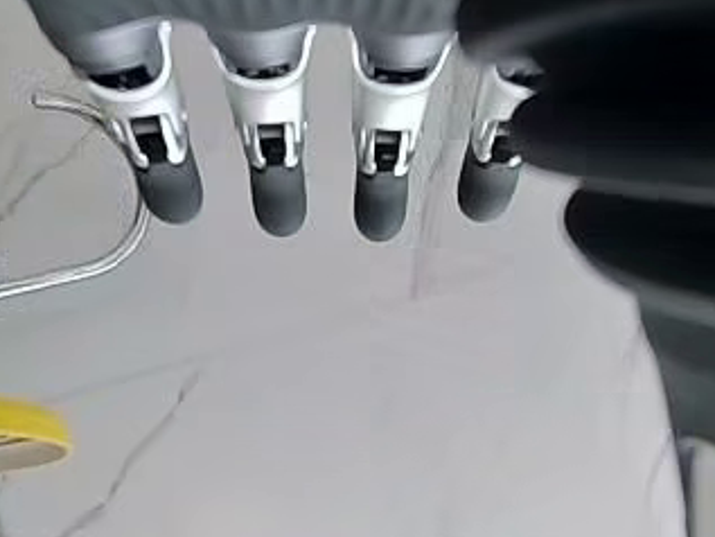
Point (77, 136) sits 106 cm from the camera.
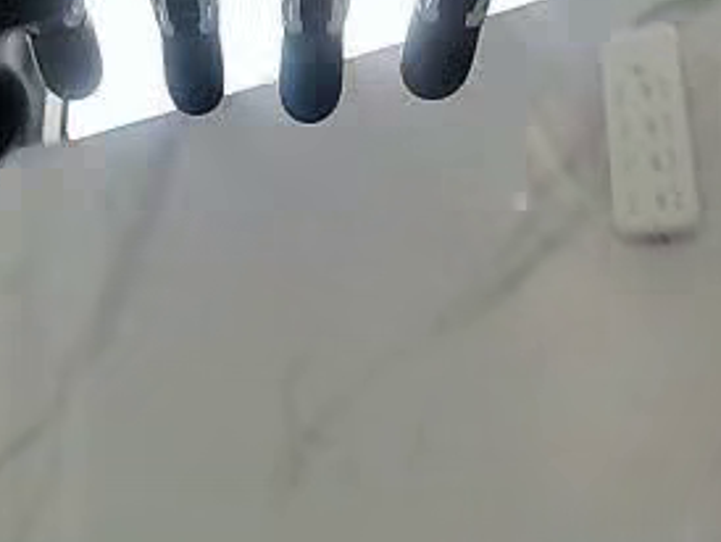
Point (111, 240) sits 111 cm from the camera.
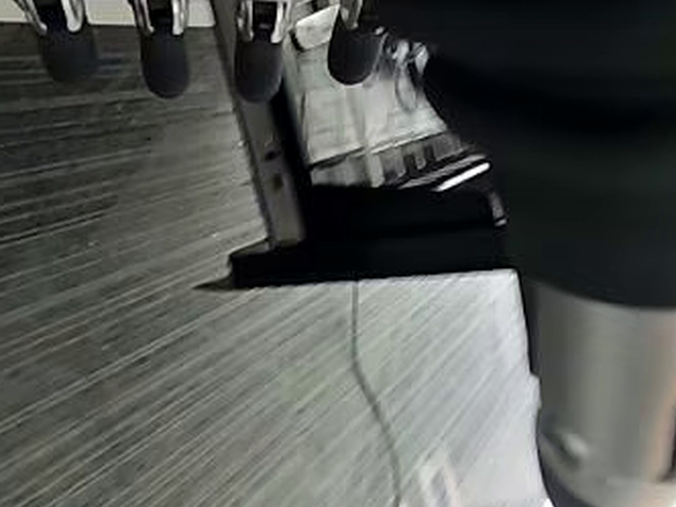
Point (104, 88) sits 82 cm from the camera.
